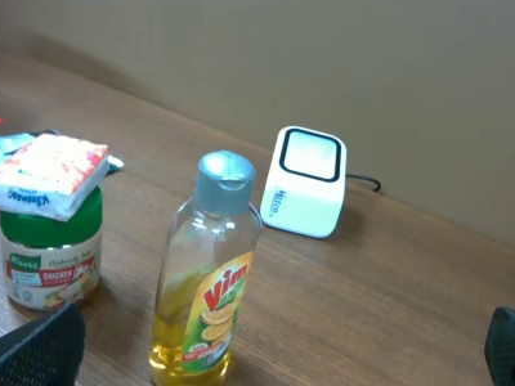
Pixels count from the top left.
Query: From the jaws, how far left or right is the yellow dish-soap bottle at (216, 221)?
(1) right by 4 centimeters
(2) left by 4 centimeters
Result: 2
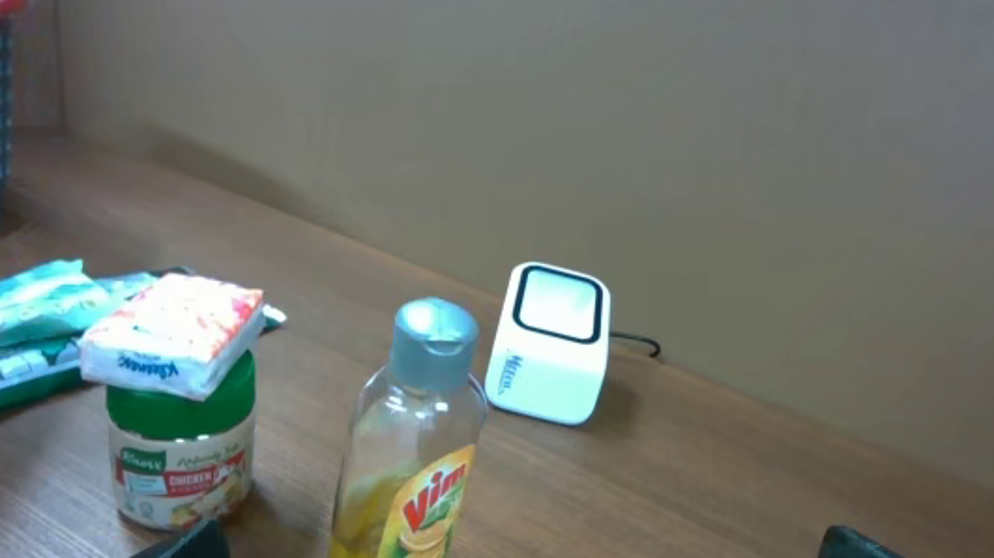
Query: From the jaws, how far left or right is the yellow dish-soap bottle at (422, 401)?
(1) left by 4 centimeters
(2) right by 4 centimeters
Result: 1
